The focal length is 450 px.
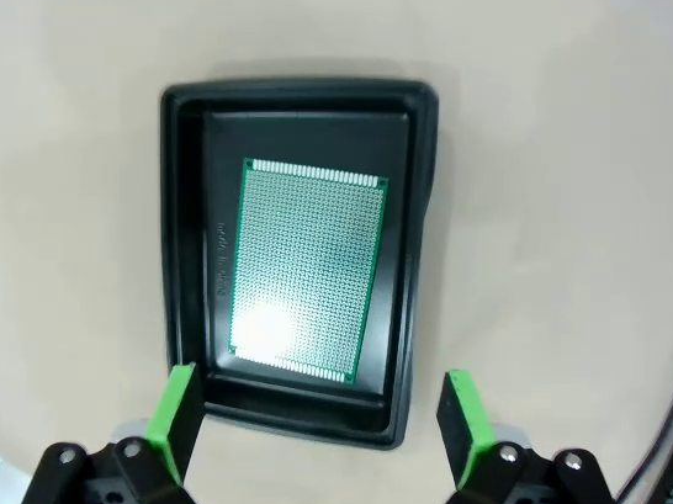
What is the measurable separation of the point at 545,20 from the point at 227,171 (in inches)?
7.63

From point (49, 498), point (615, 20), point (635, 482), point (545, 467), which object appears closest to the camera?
point (49, 498)

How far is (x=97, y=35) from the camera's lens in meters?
0.238

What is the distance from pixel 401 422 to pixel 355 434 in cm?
2.7

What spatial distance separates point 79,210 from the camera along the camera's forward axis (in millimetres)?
269

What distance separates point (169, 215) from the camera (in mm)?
222

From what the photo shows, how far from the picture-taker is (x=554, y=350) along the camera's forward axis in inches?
8.87

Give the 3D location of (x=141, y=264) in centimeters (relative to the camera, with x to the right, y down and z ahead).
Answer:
(-12.7, 0.8, 26.7)

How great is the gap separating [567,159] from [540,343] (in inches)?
3.97

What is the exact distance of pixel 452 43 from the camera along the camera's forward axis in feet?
0.664

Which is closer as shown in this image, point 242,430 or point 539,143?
point 539,143

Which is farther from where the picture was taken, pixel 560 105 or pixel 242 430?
pixel 242 430

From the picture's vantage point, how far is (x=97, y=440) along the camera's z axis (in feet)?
1.046

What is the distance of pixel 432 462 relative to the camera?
256mm

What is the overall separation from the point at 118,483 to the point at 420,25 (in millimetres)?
229

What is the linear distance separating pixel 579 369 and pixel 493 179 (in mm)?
122

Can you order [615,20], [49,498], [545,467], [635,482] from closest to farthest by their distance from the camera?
[49,498] < [545,467] < [615,20] < [635,482]

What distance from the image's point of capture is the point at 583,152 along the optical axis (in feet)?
0.657

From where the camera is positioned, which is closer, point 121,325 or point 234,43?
point 234,43

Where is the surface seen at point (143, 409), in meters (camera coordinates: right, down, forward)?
(-0.144, 0.119, 0.296)

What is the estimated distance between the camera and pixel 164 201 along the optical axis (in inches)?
8.61

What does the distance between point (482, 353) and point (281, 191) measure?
0.143 m

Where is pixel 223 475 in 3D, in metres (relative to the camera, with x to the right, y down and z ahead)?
(-0.083, 0.167, 0.293)
